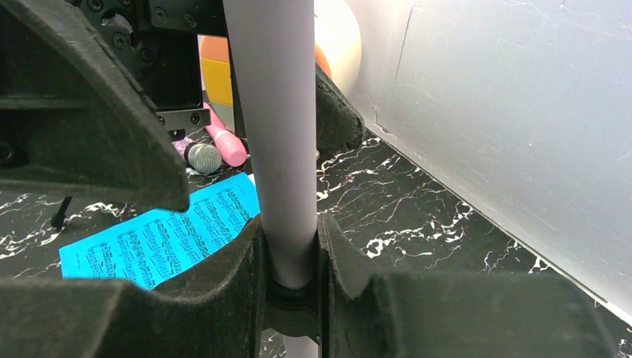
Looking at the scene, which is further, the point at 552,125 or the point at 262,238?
the point at 552,125

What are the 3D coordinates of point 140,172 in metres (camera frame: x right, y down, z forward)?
(-0.041, -0.002, 0.080)

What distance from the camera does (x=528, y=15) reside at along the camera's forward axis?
0.41m

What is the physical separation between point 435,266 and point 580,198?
196 millimetres

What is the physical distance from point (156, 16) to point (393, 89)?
544 millimetres

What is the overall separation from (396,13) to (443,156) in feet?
0.82

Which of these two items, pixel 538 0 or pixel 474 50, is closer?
pixel 538 0

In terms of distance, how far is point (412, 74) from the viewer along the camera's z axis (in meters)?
0.59

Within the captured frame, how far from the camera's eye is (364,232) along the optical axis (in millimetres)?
517

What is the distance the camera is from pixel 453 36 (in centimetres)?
50.1

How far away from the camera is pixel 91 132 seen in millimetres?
87

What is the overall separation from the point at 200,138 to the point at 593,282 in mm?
665

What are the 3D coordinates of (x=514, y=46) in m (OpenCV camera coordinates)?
(0.250, -0.166, 0.438)

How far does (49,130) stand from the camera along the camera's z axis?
0.10 meters

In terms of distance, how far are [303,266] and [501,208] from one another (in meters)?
0.50

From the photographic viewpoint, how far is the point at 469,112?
0.53m

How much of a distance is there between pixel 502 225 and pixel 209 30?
0.51 metres

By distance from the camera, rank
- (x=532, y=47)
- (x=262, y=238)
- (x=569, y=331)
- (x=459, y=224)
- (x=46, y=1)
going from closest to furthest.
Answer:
(x=569, y=331) → (x=46, y=1) → (x=262, y=238) → (x=532, y=47) → (x=459, y=224)

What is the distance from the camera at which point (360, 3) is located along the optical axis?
625 mm

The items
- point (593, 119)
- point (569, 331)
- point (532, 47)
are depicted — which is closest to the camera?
point (569, 331)

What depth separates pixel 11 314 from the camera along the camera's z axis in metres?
0.03

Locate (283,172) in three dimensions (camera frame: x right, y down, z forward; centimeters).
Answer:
(-0.9, -0.2, 9.3)

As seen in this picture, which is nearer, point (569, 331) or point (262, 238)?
point (569, 331)
